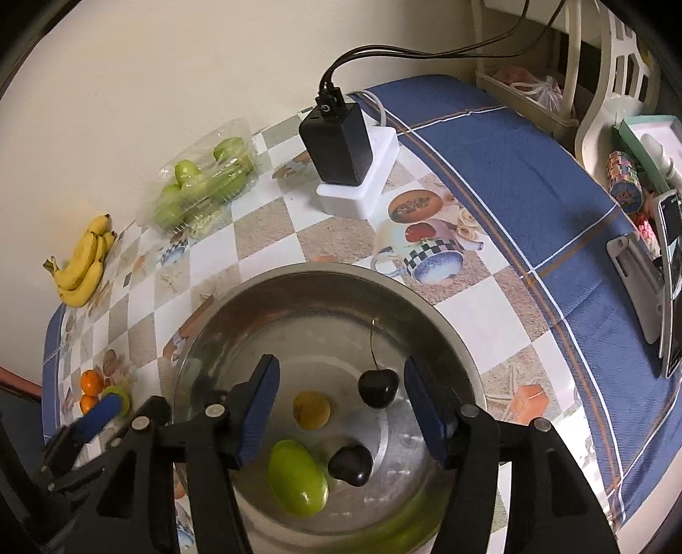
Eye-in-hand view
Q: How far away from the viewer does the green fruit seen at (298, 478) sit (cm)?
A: I'd estimate 12.4 cm.
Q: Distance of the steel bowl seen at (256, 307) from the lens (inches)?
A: It's about 8.0 in away.
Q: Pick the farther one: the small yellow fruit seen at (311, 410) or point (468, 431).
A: The small yellow fruit seen at (311, 410) is the farther one.
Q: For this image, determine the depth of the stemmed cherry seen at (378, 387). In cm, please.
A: Estimated at 15.2 cm.
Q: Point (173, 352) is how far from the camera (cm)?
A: That's 22.7 cm.
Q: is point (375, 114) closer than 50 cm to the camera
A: yep
